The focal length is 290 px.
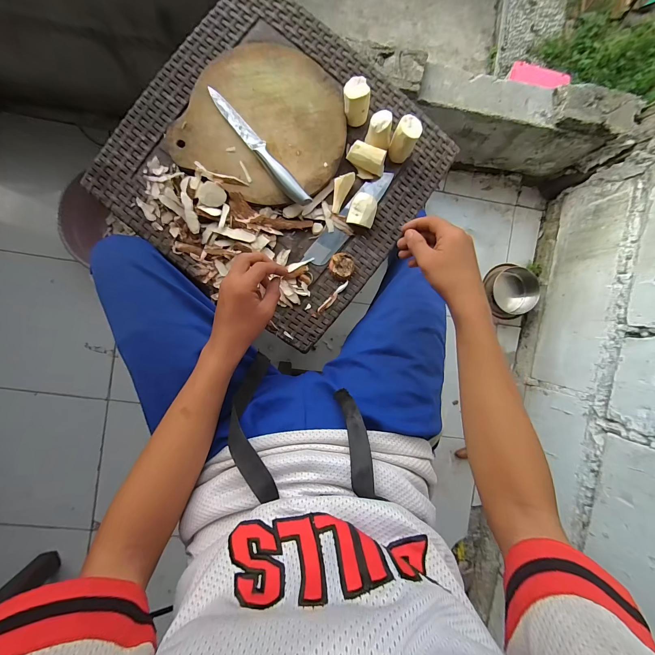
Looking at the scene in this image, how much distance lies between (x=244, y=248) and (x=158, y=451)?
0.962ft

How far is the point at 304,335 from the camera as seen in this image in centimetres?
47.7

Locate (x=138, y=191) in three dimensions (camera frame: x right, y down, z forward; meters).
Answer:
(-0.291, -0.210, 0.444)

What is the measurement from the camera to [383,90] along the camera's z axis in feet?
1.553

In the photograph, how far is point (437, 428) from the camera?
414mm

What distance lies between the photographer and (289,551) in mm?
237

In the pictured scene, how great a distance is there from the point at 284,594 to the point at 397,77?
0.901m

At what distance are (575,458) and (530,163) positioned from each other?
2.760 ft

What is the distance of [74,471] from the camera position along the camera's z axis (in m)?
1.088

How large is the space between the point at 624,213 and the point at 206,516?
1089mm

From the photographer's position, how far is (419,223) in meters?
0.371

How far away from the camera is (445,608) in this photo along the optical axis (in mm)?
198

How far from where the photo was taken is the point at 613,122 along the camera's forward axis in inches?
27.55

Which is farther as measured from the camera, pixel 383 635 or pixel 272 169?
pixel 272 169

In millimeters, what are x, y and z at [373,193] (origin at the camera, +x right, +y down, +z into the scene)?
(76, -222, 477)

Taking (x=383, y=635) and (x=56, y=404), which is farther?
(x=56, y=404)

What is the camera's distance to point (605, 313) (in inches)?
29.11

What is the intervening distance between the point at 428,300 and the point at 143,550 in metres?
0.453

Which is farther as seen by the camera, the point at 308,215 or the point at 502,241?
the point at 502,241

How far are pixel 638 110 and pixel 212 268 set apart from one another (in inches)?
42.08

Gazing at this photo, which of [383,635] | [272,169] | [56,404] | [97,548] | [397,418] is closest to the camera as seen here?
[383,635]

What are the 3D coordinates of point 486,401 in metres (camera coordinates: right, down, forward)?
(0.171, 0.080, 0.310)

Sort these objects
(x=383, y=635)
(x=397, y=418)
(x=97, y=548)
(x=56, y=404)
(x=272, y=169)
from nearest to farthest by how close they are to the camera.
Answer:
(x=383, y=635) < (x=97, y=548) < (x=397, y=418) < (x=272, y=169) < (x=56, y=404)
